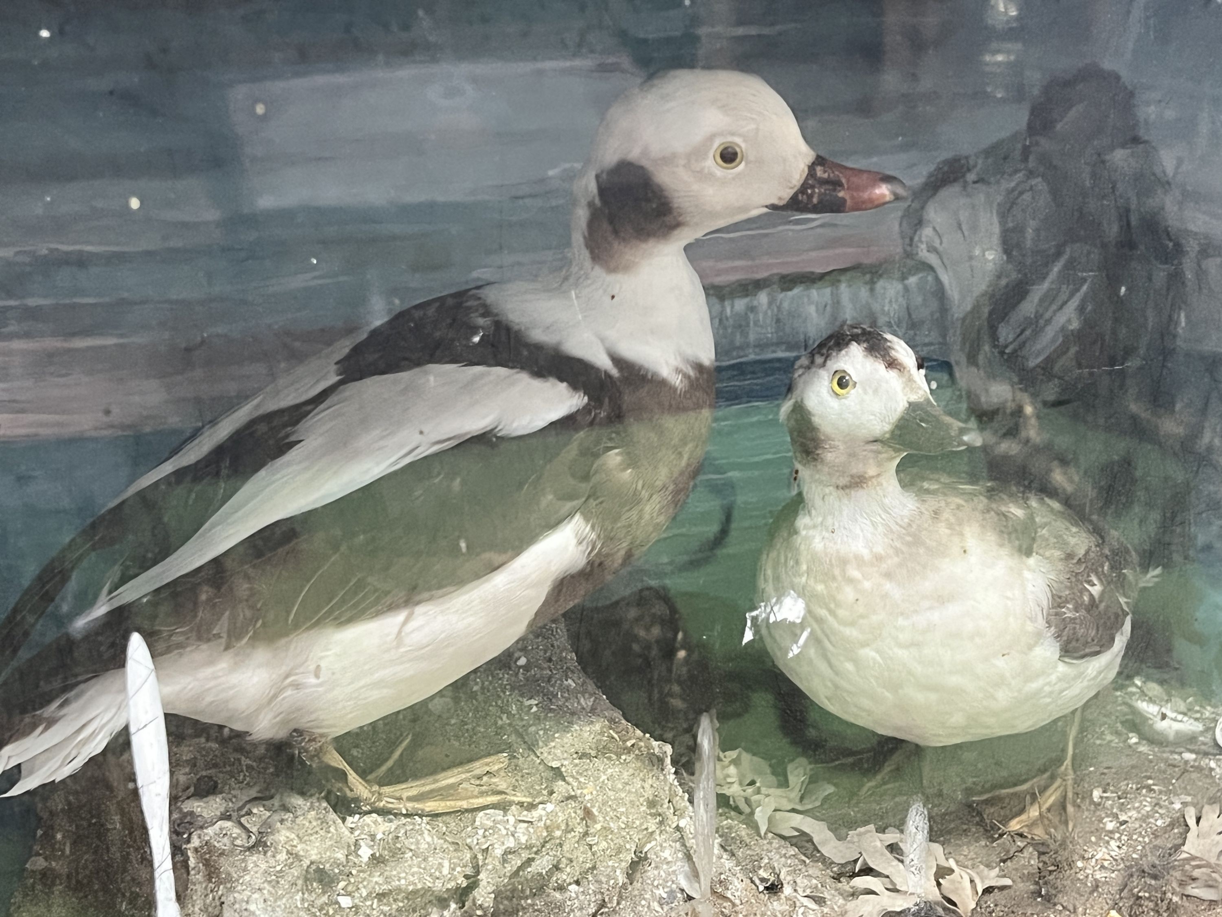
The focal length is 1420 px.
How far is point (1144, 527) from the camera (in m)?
0.508
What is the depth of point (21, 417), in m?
0.419
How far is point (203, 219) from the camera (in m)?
0.413
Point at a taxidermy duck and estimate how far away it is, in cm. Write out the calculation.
Pixel: (928, 571)
Endpoints: (792, 380), (1071, 821)
Span in pixels = √((1071 - 792)² + (821 - 380)²) = 522 px
True span ≈ 17.5 cm
Distance from the camera = focal length × true span / span in pixels = 1420 × 17.5 / 522 = 47.6 cm
